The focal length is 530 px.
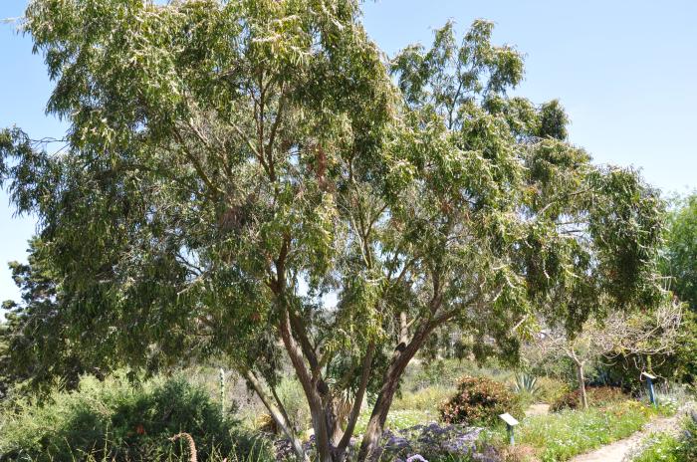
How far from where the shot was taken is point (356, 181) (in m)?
7.18

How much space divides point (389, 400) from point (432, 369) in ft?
45.2

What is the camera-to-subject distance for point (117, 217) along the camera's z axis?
614 cm

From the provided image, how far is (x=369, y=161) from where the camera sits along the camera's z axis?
661cm

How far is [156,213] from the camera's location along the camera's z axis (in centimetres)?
675

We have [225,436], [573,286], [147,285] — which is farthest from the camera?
[225,436]

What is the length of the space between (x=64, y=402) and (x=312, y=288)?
4.42 metres

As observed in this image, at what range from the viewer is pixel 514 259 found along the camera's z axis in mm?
6555

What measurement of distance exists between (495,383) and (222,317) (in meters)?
9.59

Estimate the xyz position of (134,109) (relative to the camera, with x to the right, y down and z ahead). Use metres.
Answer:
(-2.21, -1.26, 5.50)

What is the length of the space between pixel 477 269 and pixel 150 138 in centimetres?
399

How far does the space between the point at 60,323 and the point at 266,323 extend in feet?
8.26

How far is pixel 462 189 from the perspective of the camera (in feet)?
21.6

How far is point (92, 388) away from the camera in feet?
27.9

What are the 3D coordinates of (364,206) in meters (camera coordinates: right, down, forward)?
(0.23, -0.35, 7.53)

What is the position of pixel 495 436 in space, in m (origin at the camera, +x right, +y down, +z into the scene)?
(2.85, 3.99, 10.31)

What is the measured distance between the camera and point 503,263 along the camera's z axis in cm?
588

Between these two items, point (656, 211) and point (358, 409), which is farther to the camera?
point (358, 409)

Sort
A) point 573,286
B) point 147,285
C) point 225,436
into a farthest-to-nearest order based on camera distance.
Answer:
point 225,436
point 573,286
point 147,285

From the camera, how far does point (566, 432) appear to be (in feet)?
34.4

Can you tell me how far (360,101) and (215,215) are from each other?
7.07 feet

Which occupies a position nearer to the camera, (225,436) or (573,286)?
(573,286)

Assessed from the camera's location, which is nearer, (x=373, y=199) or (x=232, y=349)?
(x=232, y=349)
